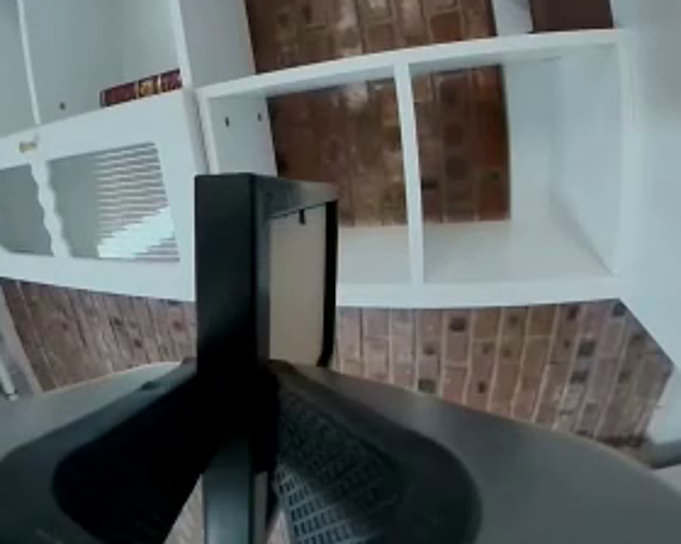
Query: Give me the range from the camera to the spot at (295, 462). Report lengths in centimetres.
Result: Close to 9.7 centimetres.
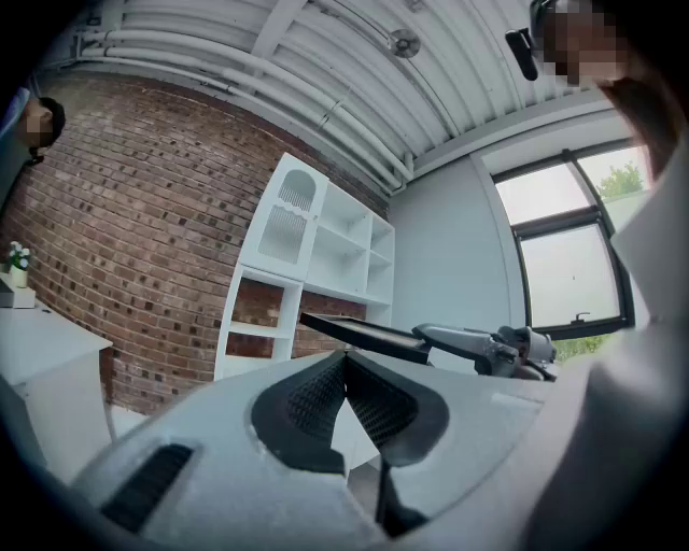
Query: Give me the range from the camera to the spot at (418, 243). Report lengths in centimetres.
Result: Close to 148.2 centimetres.
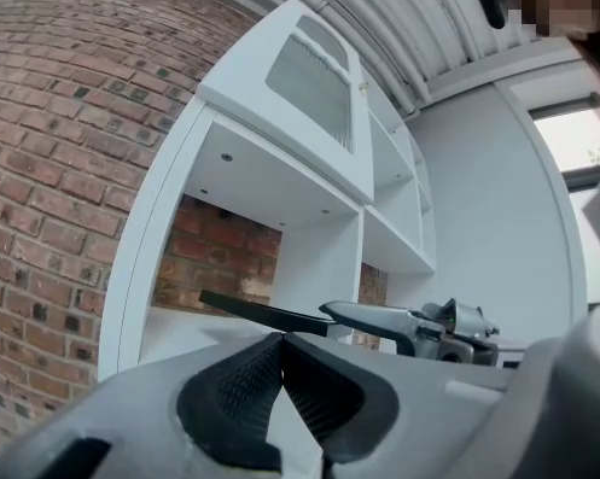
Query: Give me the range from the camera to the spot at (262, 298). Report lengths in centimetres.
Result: Close to 49.6 centimetres.
